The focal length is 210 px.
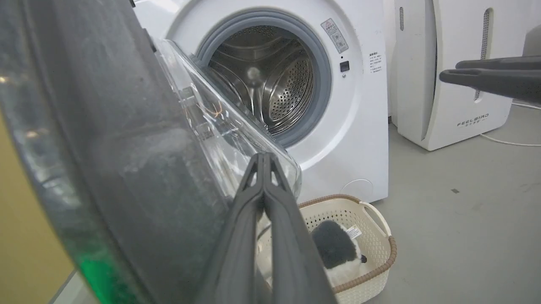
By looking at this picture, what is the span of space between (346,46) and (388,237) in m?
0.44

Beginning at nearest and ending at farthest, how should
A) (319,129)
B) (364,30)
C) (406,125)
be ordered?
(364,30), (319,129), (406,125)

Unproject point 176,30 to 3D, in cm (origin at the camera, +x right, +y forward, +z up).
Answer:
(-19.2, 42.5, 24.7)

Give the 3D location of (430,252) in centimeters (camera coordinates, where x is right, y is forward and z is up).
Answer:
(42.9, 52.0, -27.6)

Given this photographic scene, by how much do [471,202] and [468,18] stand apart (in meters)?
0.57

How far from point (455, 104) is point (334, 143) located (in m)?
0.56

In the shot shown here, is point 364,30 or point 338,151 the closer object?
point 364,30

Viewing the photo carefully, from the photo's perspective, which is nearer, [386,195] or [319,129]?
[319,129]

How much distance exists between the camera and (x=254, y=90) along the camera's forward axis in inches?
33.93

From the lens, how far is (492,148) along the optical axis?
0.75m

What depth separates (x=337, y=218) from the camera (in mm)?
598

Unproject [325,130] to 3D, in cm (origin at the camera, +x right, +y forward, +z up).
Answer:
(15.8, 56.4, 4.7)

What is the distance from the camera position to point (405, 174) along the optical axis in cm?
78.8

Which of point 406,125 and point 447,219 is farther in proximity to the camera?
point 406,125

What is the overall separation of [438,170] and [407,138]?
235 mm

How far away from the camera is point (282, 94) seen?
34.17 inches

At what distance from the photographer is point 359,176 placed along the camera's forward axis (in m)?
0.62

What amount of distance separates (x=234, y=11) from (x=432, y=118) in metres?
0.80

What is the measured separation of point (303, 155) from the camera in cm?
58.7

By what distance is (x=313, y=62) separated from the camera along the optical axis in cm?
49.5

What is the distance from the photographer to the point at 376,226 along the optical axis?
48.4 centimetres

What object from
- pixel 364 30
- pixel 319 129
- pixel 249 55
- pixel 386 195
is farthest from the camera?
pixel 249 55

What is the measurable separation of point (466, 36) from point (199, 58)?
0.82 m
